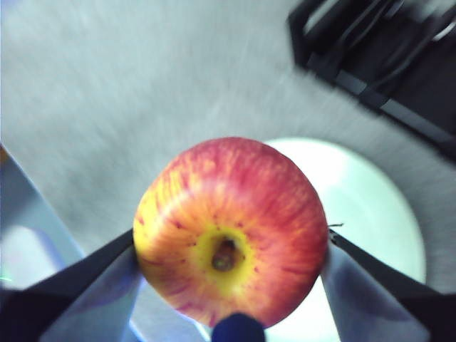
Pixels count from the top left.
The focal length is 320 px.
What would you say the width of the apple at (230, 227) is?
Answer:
Maybe 0.069 m.
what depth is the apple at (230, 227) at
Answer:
Maybe 0.109 m.
